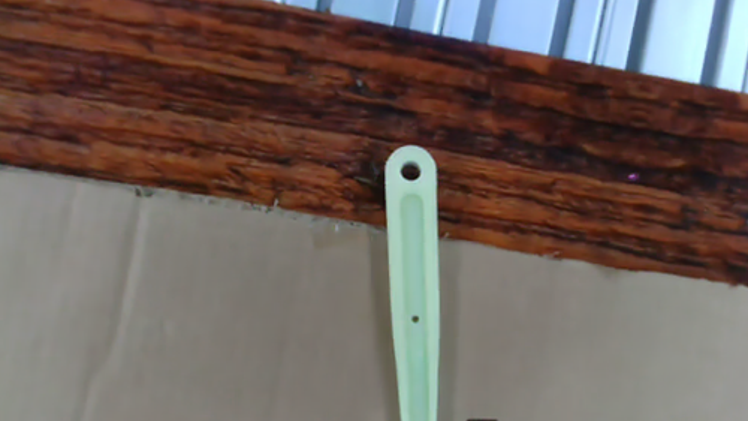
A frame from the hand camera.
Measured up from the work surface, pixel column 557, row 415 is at 0.0 inches.
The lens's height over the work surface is 13.0 inches.
